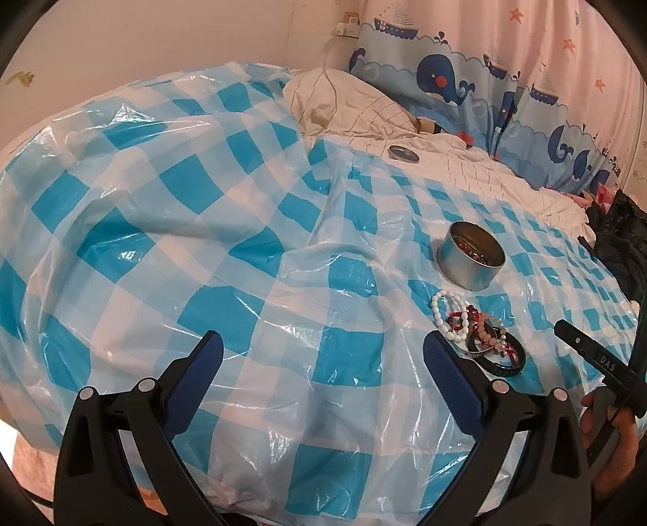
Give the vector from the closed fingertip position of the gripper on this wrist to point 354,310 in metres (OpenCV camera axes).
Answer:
(0.033, 0.012, 0.111)

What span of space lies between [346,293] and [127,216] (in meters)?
0.22

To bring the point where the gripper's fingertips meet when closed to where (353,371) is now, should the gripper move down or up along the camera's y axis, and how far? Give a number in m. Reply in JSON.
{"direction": "down", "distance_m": 0.054}

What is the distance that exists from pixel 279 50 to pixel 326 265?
120.9 cm

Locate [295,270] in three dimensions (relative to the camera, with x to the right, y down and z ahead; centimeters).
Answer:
(-2.9, 0.8, 27.3)

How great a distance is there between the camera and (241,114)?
0.30 m

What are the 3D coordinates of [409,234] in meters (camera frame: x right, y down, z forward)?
(0.122, -0.040, 0.329)

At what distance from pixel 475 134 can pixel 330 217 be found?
1.06m

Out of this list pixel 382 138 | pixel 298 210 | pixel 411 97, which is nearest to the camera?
pixel 298 210

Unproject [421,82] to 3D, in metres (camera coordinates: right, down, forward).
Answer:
(0.455, -0.826, 0.850)

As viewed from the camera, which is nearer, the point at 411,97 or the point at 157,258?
the point at 157,258

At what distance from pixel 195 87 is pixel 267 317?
0.36 metres

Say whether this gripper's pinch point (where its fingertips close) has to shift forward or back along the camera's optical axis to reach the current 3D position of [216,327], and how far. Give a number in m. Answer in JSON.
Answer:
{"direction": "forward", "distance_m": 0.042}

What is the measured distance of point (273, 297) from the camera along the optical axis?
22.5 centimetres

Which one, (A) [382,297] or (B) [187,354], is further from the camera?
(A) [382,297]

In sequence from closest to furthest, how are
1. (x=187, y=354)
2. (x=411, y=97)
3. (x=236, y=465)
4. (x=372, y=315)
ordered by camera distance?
(x=236, y=465) → (x=187, y=354) → (x=372, y=315) → (x=411, y=97)

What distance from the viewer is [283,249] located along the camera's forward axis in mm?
280

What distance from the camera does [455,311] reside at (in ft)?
0.90

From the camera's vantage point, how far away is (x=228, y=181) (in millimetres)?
258

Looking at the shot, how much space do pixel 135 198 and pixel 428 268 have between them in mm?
351

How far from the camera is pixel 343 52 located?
867 millimetres

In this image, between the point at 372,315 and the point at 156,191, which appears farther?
the point at 372,315

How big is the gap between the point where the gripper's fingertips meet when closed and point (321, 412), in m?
0.08

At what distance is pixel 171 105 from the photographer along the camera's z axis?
0.738 feet

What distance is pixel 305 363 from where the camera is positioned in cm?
19.1

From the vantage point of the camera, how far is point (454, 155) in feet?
2.65

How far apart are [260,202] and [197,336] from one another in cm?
18.2
